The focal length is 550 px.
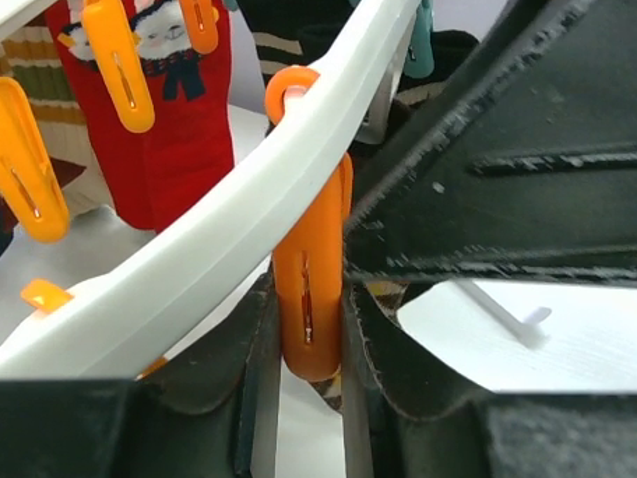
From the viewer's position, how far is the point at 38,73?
0.233 meters

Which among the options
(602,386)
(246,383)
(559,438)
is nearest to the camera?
(559,438)

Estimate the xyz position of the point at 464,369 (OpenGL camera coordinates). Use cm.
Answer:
(13.0, -11.6, -49.2)

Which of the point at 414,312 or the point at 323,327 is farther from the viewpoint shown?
the point at 414,312

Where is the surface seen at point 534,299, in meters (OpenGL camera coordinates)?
(0.206, -0.058, -0.526)

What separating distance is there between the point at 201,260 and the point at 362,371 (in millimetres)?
33

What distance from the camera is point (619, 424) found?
33mm

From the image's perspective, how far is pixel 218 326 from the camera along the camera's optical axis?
0.343ft

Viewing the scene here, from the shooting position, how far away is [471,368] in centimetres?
49.3

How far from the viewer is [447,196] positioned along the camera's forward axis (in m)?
0.108

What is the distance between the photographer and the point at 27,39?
0.223 metres

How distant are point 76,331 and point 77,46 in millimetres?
170

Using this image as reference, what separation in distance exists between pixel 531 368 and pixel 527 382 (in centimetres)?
1.5

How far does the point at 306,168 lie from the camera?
10.5cm

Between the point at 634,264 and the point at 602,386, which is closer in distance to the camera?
the point at 634,264

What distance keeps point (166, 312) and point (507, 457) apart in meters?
0.072

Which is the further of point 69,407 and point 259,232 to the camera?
point 259,232

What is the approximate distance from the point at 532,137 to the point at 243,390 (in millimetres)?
70

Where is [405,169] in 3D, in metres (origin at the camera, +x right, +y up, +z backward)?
(0.017, 0.014, -0.109)

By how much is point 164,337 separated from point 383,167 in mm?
55

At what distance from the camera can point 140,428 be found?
1.45 inches

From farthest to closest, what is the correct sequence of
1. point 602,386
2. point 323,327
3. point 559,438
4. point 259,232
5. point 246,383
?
point 602,386, point 323,327, point 259,232, point 246,383, point 559,438

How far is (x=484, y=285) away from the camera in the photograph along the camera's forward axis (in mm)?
535
